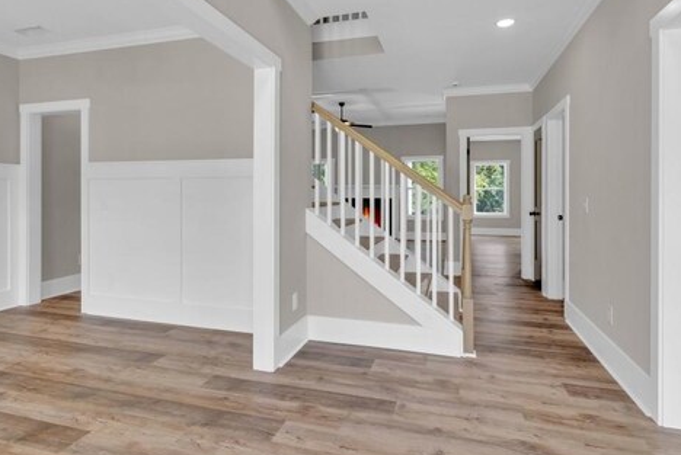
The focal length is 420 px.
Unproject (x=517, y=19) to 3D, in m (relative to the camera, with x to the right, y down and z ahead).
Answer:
(1.39, -1.64, 3.25)

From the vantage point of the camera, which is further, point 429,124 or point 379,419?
point 429,124

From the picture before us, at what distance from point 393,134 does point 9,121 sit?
6865 mm

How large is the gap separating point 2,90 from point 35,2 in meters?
1.40

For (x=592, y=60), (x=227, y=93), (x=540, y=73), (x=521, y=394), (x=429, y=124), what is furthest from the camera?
(x=429, y=124)

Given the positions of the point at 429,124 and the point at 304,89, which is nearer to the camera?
the point at 304,89

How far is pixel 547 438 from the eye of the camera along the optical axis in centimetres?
206

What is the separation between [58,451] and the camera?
1972 millimetres

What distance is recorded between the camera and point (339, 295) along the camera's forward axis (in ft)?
10.7

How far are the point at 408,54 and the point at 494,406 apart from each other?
3.21 m

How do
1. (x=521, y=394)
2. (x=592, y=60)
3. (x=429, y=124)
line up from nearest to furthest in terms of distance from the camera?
(x=521, y=394) → (x=592, y=60) → (x=429, y=124)

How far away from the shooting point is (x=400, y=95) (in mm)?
6049

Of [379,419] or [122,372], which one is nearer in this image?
[379,419]

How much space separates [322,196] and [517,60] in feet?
8.41

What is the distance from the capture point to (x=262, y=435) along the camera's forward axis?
6.85ft

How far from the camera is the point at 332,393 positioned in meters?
2.50

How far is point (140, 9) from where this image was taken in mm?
3192

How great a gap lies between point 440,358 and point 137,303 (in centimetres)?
267

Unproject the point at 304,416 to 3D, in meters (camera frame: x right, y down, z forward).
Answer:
(-0.18, 0.97, 2.26)

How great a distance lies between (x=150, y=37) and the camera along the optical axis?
12.0 feet

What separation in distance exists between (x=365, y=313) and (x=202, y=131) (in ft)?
6.75

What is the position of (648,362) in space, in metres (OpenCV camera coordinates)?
(1.59, 0.69, 2.24)

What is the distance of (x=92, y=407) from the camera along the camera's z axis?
2355mm
